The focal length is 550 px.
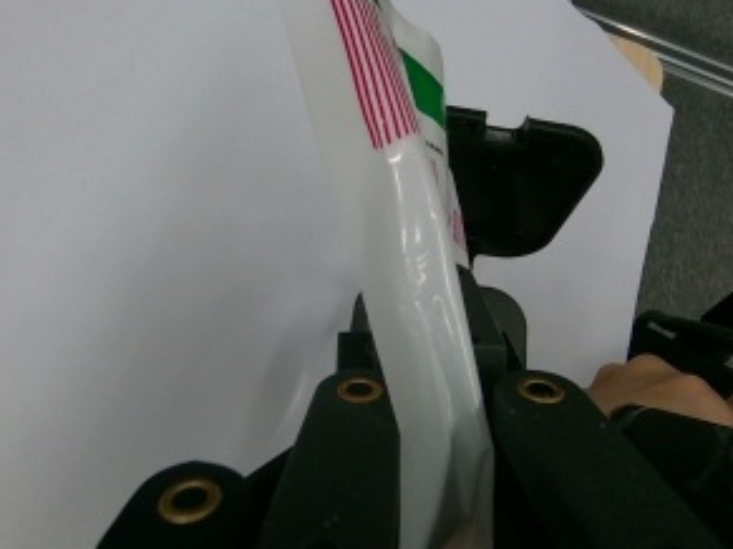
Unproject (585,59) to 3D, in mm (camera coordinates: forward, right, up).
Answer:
(382, 155, 153)

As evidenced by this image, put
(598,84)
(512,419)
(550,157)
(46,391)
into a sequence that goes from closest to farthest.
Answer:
(512,419)
(550,157)
(46,391)
(598,84)

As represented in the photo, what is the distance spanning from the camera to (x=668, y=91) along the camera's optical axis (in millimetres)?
1194

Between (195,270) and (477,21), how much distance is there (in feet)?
0.859

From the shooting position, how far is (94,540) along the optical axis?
0.870ft

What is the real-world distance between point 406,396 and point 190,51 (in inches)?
13.69

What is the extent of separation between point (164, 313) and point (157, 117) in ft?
0.422

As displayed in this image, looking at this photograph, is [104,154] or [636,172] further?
[636,172]

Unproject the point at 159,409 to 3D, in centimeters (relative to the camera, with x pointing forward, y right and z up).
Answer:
(28.7, -10.9, -7.1)

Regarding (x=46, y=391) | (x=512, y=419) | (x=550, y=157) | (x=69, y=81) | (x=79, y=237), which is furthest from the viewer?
(x=69, y=81)

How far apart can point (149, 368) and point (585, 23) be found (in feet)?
1.230

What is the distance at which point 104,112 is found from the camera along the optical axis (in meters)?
0.340

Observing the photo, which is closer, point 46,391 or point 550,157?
point 550,157

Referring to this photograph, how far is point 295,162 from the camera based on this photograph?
339mm

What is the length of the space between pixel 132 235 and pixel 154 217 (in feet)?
0.054

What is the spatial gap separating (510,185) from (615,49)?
26.8 cm

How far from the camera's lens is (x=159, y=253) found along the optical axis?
1.029 feet

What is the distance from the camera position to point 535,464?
6.4cm

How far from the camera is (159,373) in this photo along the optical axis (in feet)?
0.959

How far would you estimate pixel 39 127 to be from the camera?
333 millimetres

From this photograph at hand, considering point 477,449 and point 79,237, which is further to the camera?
point 79,237

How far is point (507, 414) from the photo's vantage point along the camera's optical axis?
0.238 feet

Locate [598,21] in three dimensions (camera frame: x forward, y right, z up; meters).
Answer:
(1.236, 0.532, 0.581)
